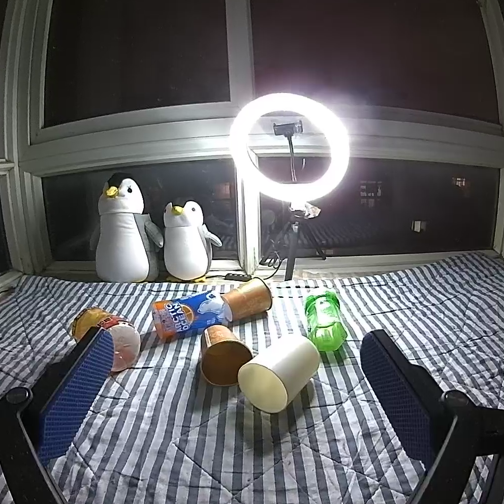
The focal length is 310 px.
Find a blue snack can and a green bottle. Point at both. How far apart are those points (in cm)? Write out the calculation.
Blue snack can: at (190, 314), depth: about 54.1 cm
Green bottle: at (324, 320), depth: about 47.7 cm
Difference across the image: about 22.3 cm
Depth difference = 54.1 - 47.7 = 6.4 cm
Straight-line distance = sqrt(difference across the image^2 + depth difference^2) = sqrt(22.3^2 + 6.4^2) = 23.2 cm
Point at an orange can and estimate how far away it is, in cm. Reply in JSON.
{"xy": [123, 346], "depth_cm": 44.5}
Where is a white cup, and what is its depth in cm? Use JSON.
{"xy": [279, 371], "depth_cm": 34.5}
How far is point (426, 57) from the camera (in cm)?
71.7
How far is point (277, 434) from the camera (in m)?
0.318
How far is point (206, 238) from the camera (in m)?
0.817
